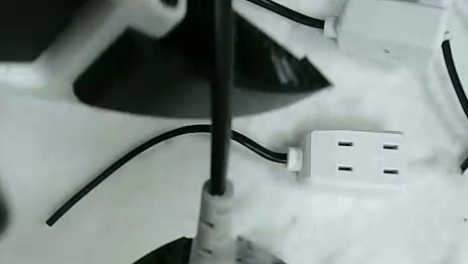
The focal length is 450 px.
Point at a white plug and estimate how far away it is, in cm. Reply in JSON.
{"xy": [353, 159], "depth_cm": 21.2}
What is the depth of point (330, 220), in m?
0.224
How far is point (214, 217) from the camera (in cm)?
11.2
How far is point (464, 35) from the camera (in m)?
0.253
